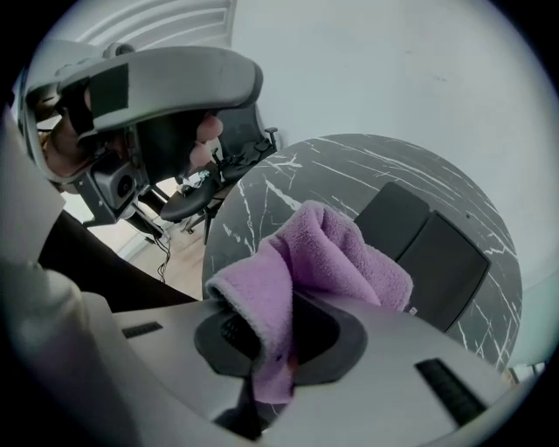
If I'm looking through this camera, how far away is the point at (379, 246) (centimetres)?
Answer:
Approximately 8.9 cm
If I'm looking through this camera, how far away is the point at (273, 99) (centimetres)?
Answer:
Approximately 86.4 cm
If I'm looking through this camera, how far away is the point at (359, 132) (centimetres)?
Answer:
Approximately 54.0 cm
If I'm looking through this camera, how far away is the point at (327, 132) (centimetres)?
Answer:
Approximately 70.3 cm
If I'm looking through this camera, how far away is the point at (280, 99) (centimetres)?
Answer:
Approximately 80.9 cm
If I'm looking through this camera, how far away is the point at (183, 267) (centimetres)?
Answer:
Approximately 109.1 cm
